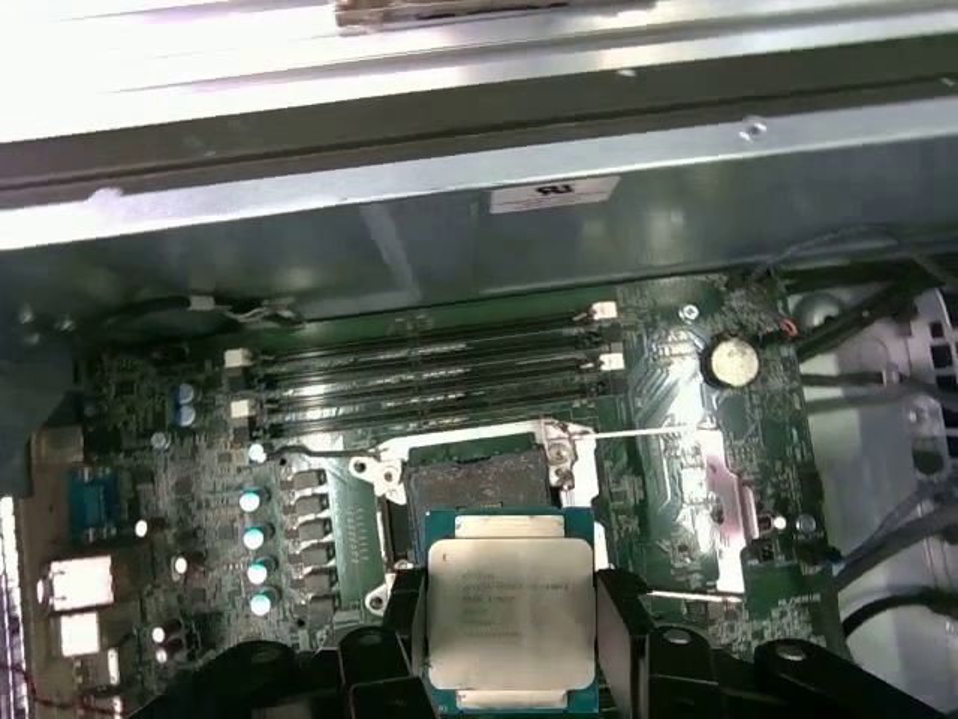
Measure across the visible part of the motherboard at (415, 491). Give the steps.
Physical size ≈ 30.5 cm
Endpoints: (69, 521), (814, 458)
Size in the image = √((814 − 69)² + (521 − 458)²) = 748 px
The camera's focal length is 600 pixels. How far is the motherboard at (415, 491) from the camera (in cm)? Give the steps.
Depth = focal length × physical size / size in the image = 600 × 30.5 / 748 = 24.5 cm
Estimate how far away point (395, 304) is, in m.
0.244
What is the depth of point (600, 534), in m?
0.246
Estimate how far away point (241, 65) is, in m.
0.281
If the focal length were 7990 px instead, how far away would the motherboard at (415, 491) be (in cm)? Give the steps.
Depth = focal length × physical size / size in the image = 7990 × 30.5 / 748 = 325.8 cm
